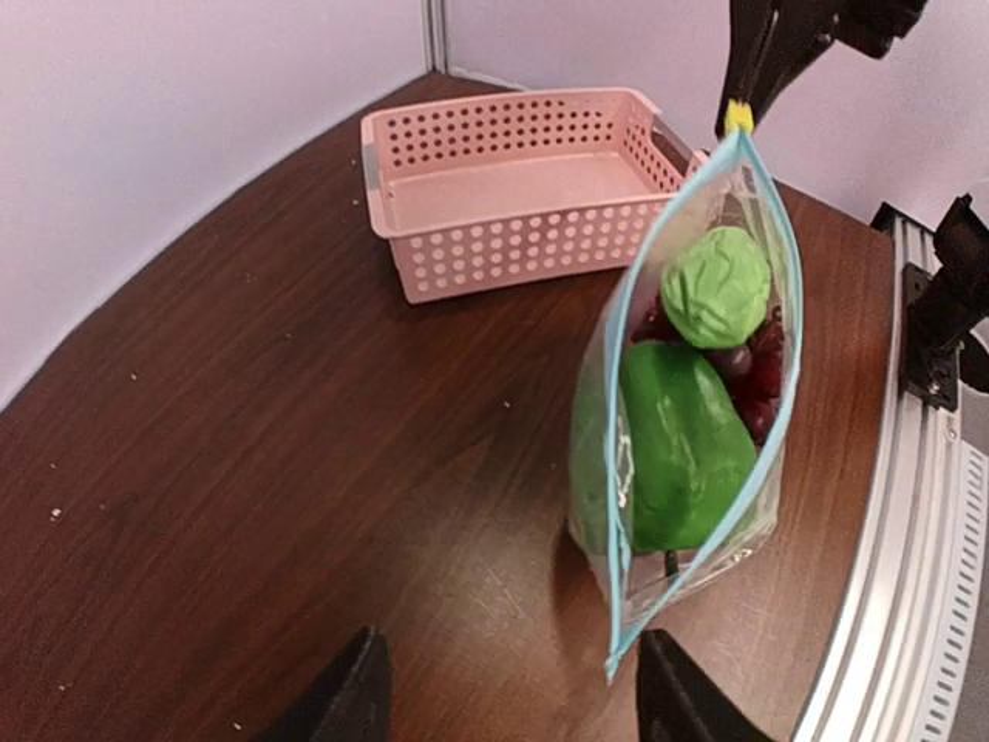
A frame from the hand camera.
Which way should the gripper drift, left or right, to steer clear of the green vegetable at (x=691, y=444)? -> left
If a grasp were aimed at the exact centre of this view, on which side of the bag at (x=691, y=359) would the gripper close, left or right? -> left
